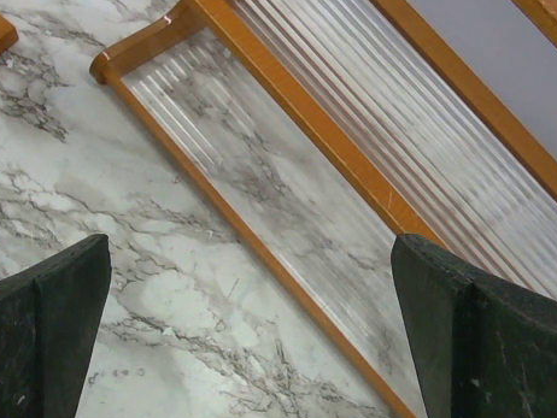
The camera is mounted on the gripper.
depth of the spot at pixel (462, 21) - 0.407 meters
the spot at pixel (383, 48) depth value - 0.549 meters
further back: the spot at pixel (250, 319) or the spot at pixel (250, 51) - the spot at pixel (250, 319)
